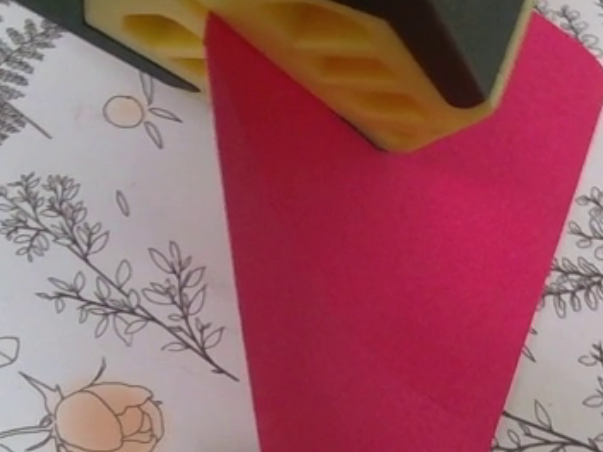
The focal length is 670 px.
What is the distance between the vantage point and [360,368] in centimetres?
12.0

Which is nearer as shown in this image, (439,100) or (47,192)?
(439,100)

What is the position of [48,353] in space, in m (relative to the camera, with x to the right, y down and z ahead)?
(-0.047, 0.024, 0.121)

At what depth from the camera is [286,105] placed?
102 mm

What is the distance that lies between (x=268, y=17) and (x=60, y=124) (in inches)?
3.22

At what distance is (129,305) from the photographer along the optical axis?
0.416 feet

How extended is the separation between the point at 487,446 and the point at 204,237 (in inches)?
2.70

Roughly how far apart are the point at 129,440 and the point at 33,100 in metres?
0.074

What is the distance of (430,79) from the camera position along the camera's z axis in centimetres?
7.8

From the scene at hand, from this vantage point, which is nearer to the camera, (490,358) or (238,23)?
(238,23)

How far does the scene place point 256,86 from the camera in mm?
94

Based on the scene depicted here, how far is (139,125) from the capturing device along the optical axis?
143 millimetres

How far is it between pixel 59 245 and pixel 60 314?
0.046ft

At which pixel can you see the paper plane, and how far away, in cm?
(398, 274), 12.8 cm

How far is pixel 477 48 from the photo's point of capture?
0.074 metres

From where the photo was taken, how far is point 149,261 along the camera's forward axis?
13.1cm

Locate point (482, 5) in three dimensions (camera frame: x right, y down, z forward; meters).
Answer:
(0.019, -0.023, 0.073)
